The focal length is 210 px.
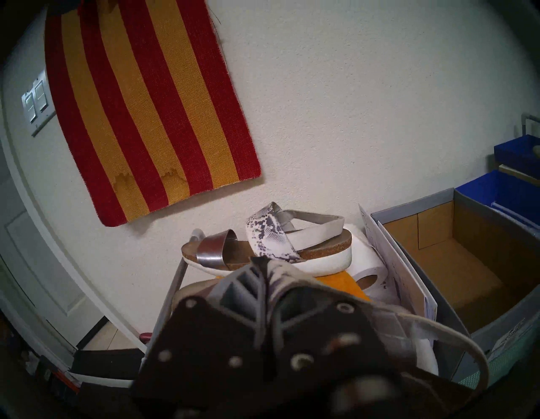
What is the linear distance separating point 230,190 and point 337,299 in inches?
13.57

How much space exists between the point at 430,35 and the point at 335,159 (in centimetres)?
31.5

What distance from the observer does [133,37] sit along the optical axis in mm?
271

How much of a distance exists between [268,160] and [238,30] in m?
0.221

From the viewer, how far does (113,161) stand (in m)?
0.351

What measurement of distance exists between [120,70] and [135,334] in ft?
2.313

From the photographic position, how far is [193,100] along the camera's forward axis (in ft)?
1.072

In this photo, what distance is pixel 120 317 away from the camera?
53.6cm

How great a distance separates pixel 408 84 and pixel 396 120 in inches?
2.80

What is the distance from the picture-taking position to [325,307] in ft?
0.239

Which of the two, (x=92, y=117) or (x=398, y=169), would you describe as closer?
(x=92, y=117)

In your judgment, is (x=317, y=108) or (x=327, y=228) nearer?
(x=327, y=228)

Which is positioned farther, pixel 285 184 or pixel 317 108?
pixel 285 184

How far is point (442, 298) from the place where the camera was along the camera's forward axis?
175 mm

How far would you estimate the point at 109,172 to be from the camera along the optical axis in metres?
0.354

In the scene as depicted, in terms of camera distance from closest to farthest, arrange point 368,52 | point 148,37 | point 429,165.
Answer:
1. point 148,37
2. point 368,52
3. point 429,165

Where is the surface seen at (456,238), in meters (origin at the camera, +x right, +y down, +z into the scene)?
(0.376, 0.060, 0.353)

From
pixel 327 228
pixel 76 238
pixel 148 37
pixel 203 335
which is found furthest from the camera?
pixel 76 238

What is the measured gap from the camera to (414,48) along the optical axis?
303mm

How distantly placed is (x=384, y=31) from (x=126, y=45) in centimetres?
44.4

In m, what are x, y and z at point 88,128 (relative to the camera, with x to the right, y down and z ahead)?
(-0.332, -0.147, 0.322)

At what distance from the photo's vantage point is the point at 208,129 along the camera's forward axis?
1.143 feet

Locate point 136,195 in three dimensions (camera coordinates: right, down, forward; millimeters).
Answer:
(-255, -24, 375)
